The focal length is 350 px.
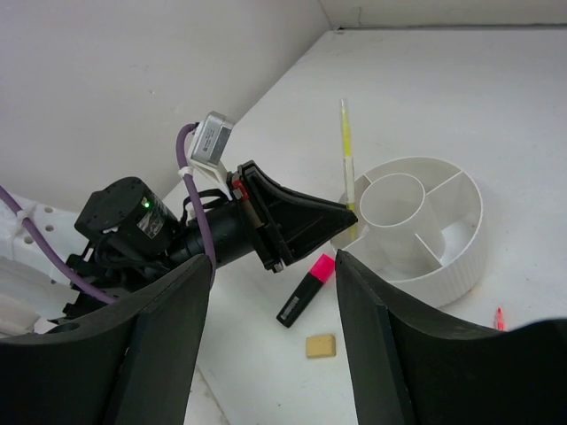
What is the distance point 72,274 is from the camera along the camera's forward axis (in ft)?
1.052

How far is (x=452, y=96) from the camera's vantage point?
20.57 inches

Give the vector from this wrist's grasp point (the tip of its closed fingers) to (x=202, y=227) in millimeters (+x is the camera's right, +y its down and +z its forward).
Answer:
(-63, -9, 139)

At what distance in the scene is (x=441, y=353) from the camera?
0.154 ft

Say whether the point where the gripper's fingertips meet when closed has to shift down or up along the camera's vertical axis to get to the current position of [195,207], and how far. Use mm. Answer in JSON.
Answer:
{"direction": "up", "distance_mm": 25}

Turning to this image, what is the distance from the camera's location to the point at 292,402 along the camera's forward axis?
38.4 centimetres

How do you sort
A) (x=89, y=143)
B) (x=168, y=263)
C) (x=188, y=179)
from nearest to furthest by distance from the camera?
(x=188, y=179) < (x=168, y=263) < (x=89, y=143)

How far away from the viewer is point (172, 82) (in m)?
0.746

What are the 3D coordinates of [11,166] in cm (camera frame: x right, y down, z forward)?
(-51.5, -9.0, 65.0)

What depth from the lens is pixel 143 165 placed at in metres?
0.780

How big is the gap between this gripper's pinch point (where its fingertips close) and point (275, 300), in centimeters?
34.0

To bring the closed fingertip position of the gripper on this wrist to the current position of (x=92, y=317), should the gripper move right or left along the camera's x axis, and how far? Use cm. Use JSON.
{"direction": "left", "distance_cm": 4.1}

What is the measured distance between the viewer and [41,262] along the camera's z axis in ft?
1.082

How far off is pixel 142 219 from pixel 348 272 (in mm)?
211

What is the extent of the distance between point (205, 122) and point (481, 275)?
310mm

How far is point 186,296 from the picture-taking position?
111 mm

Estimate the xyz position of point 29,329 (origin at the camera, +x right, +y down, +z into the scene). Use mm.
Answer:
(-551, 248, 745)

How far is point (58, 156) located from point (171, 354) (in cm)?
73.6

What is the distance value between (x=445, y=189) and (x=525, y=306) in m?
0.133

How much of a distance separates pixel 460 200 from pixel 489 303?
10.5 cm

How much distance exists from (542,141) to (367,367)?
0.443 metres

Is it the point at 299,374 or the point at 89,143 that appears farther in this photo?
the point at 89,143

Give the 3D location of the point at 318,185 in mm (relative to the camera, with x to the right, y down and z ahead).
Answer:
(53, -47, 561)

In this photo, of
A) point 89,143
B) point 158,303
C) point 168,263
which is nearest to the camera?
point 158,303

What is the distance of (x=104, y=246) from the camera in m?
0.289

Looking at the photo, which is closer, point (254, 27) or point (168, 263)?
point (168, 263)

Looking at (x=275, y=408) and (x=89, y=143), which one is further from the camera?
(x=89, y=143)
